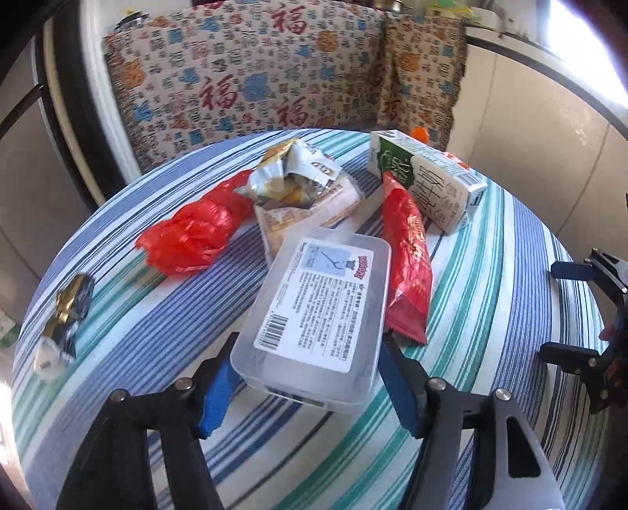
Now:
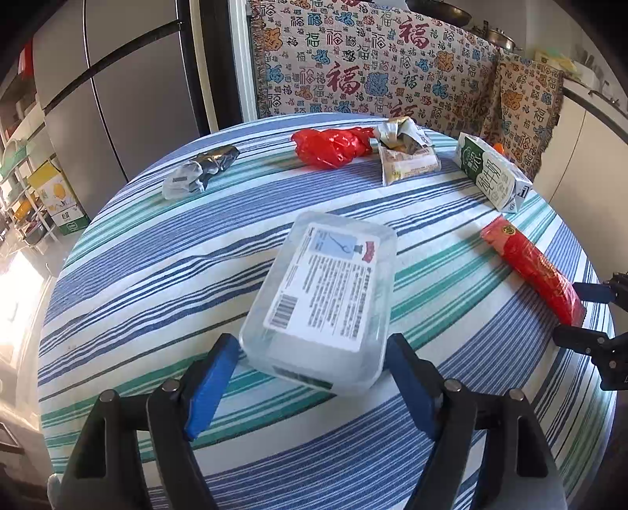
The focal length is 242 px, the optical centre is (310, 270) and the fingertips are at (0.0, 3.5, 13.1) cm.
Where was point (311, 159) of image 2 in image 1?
[169, 272]
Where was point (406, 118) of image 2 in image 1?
[291, 139]
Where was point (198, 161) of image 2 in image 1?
[50, 336]
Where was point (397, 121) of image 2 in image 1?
[279, 155]
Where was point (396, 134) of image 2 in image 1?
[281, 177]
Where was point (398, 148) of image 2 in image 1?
[289, 196]
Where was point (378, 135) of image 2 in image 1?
[255, 190]
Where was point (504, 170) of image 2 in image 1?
[449, 179]
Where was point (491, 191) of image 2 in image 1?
[434, 209]
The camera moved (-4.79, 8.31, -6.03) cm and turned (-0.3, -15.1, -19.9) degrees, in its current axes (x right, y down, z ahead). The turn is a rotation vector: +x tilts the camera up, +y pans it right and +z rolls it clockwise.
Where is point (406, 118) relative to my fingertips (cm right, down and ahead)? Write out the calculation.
Match in image 1: (291, 139)
Lens distortion: too large to triangulate
Estimated depth ≈ 21.6 cm
Right of the camera ≈ 10.7 cm
Down from the camera ≈ -17.1 cm
From the fingertips = (right, down, depth) - fingertips = (10.7, -17.1, 21.6) - (0.0, 3.5, 13.1) = (10.7, -20.6, 8.5) cm
Between the fingers? no
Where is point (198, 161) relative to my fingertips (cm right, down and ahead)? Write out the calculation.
Match in image 1: (50, 336)
Lens distortion: too large to triangulate
Estimated depth ≈ 18.7 cm
Right of the camera ≈ -10.3 cm
Down from the camera ≈ -9.9 cm
From the fingertips = (right, down, depth) - fingertips = (-10.3, -9.9, 18.7) - (0.0, 3.5, 13.1) = (-10.3, -13.4, 5.6) cm
Between the fingers? no
